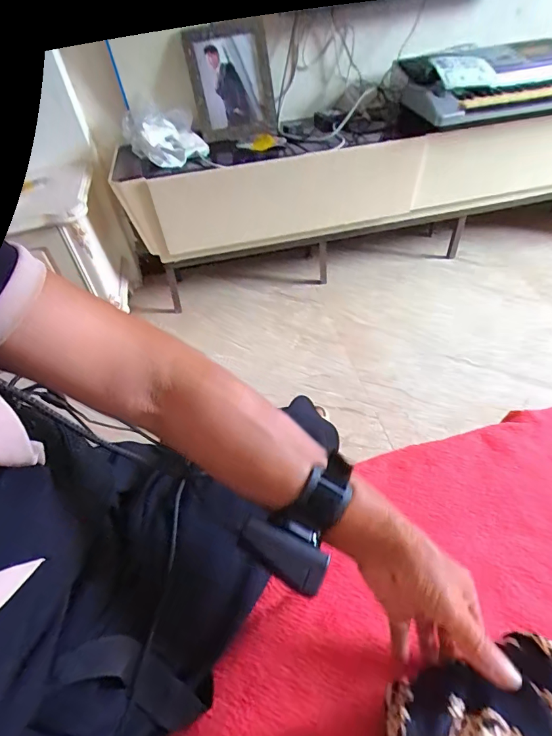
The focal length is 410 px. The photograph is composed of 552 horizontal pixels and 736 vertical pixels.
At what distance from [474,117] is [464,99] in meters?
0.070

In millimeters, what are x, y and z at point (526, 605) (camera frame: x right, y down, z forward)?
(253, 241, 418)

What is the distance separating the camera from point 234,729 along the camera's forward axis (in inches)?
14.60

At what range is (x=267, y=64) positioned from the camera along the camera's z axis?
1.195 m

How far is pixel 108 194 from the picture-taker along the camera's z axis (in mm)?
1458

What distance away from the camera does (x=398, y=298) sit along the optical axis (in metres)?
1.609

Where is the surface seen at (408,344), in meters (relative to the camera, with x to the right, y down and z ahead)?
(0.454, -0.082, 1.416)

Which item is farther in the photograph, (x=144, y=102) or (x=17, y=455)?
(x=144, y=102)

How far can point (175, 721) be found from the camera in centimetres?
34.0

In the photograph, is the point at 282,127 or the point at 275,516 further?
the point at 282,127

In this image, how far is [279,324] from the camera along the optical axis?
151.6cm

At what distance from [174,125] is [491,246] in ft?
4.326

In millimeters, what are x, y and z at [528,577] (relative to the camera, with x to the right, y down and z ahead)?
(266, 221, 435)

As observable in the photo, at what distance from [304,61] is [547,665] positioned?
1496 mm

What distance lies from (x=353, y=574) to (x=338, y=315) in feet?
3.820

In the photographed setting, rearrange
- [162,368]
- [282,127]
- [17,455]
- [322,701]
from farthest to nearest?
1. [282,127]
2. [322,701]
3. [162,368]
4. [17,455]

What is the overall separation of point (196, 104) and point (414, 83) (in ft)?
2.046

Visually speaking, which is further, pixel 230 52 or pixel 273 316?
pixel 273 316

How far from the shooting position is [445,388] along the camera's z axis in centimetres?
124.8

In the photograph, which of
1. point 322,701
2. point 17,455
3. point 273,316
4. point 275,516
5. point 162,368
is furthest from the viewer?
point 273,316

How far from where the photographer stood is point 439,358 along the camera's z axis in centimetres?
136.9

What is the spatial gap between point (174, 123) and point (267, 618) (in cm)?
131.7

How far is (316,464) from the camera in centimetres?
32.3
